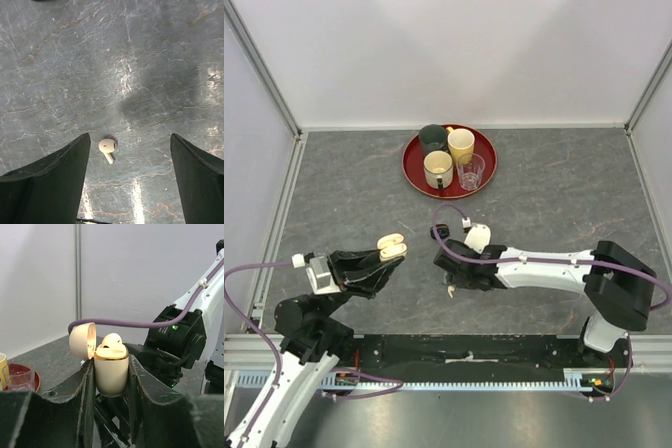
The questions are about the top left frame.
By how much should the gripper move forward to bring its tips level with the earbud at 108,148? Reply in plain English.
The forward offset of the earbud at 108,148 from the gripper's fingertips along the gripper's axis is 1.6 centimetres.

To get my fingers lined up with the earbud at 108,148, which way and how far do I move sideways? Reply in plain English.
The lateral shift required before the jaws line up with the earbud at 108,148 is 2.4 centimetres left.

